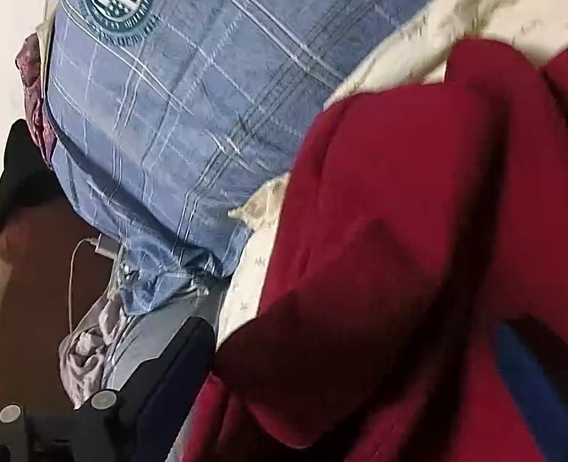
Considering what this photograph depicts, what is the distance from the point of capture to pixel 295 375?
0.344 ft

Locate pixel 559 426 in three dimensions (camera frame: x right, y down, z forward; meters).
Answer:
(0.056, 0.044, 0.056)

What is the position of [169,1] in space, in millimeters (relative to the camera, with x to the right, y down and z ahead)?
(-129, -233, 326)

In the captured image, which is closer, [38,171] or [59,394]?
[59,394]

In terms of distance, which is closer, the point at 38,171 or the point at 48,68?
the point at 48,68

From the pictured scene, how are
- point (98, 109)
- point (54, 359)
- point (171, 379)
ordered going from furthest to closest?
point (54, 359) > point (98, 109) > point (171, 379)

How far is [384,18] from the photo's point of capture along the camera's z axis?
0.26m

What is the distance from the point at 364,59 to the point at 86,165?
0.53m

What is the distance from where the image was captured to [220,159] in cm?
44.4

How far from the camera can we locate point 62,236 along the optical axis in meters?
0.79

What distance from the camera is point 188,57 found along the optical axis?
36.8cm

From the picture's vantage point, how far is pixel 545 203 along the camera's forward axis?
103 millimetres

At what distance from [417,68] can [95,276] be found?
80.1 cm

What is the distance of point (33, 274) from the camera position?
0.74 metres

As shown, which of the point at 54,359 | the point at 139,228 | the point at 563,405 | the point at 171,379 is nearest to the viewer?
the point at 563,405

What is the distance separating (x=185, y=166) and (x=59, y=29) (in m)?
0.30

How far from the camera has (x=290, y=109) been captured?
0.36m

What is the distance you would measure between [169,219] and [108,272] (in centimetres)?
32.6

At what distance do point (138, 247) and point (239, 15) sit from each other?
50.2 centimetres

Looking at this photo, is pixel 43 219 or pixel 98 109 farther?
pixel 43 219

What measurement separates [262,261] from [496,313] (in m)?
0.34

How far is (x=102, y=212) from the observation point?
0.69 metres

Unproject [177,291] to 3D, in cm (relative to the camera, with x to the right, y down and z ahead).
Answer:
(-19.0, 10.7, 63.6)
